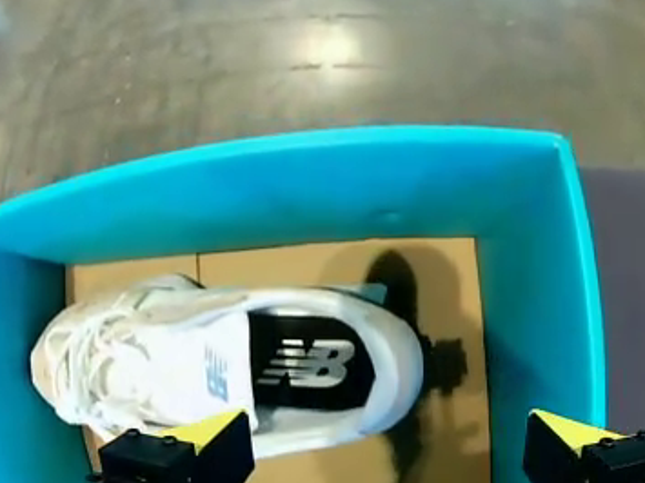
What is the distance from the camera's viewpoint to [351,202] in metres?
0.21

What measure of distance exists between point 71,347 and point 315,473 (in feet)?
0.64

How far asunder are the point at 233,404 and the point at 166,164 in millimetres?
114

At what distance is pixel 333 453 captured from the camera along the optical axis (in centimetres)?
25.3

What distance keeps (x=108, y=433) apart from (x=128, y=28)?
5.709ft

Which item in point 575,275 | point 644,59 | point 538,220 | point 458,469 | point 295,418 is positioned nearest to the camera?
point 575,275

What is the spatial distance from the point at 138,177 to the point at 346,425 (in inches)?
6.03

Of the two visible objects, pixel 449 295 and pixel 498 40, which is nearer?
pixel 449 295

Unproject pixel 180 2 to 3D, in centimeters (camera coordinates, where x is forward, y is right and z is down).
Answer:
(134.0, -65.4, -102.7)

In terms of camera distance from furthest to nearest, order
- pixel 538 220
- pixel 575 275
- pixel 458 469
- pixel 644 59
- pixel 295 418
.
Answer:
pixel 644 59 > pixel 458 469 > pixel 295 418 > pixel 538 220 > pixel 575 275

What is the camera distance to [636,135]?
3.598ft

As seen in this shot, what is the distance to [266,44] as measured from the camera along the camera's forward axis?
4.083 ft

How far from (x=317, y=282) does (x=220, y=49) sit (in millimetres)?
1285

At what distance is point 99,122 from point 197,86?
1.375ft

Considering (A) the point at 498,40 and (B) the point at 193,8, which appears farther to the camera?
(B) the point at 193,8

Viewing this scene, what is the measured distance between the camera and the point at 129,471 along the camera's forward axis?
6.8cm

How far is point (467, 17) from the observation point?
1.23 metres

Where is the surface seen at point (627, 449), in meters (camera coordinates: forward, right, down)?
(0.058, 0.070, 0.048)

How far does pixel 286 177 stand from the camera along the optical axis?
0.568ft

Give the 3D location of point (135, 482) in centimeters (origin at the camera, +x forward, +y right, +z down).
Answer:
(6.6, -4.5, 5.1)

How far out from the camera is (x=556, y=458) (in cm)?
7.6

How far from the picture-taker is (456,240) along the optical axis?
10.78 inches

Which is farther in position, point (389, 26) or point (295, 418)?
point (389, 26)
